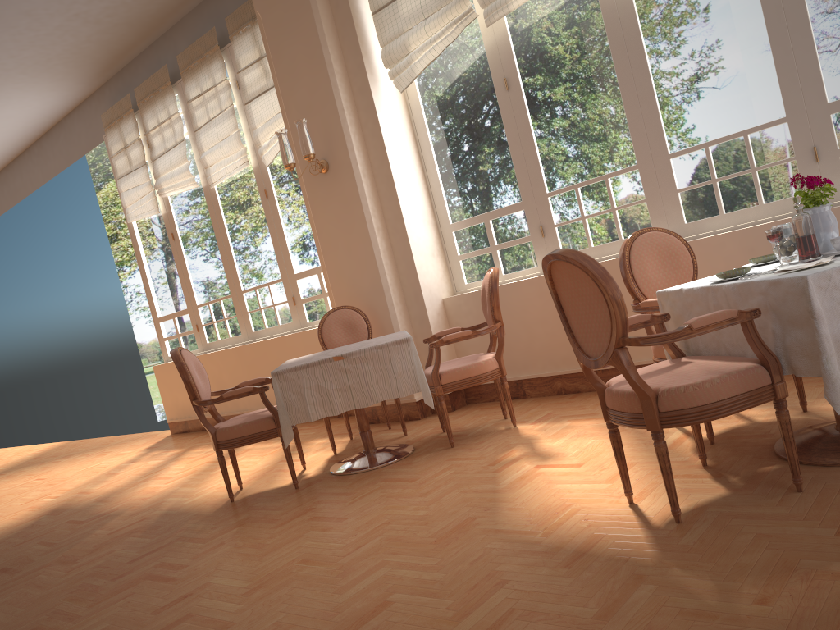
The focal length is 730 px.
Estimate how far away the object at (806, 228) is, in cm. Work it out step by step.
Edges: (797, 196), (810, 261)
Actual size ≈ 22.4 cm
Size in the image = sqrt((810 - 797)^2 + (261 - 196)^2) = 66 px
Distance = focal length * actual size / size in the image = 730 * 22.4 / 66 = 247.8 cm
